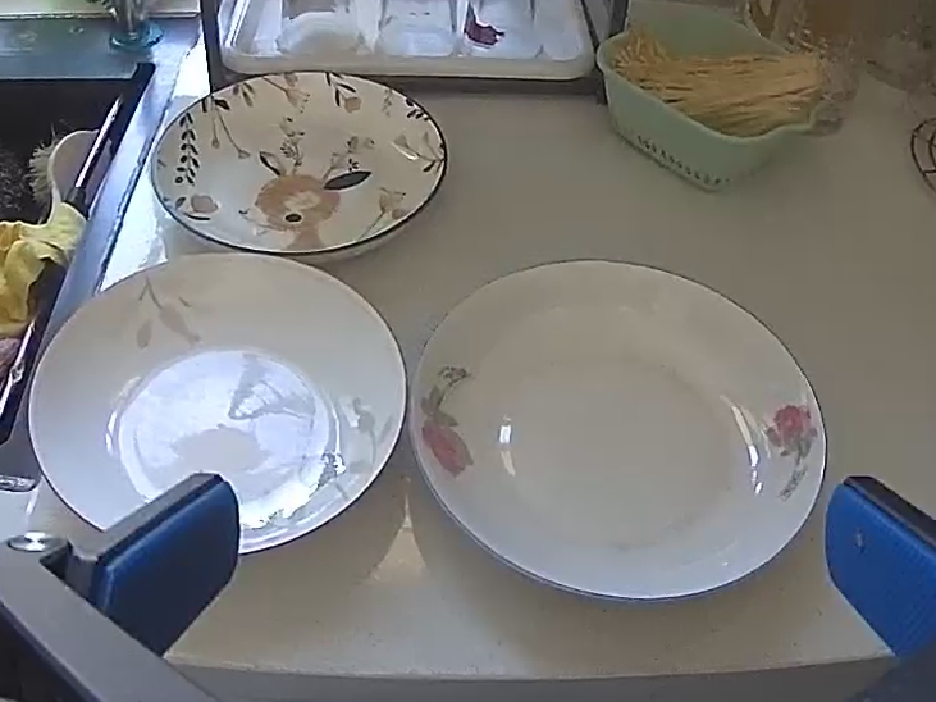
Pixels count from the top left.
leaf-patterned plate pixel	column 301, row 165
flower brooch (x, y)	not in view
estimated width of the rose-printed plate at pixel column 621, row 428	8 in
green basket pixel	column 717, row 108
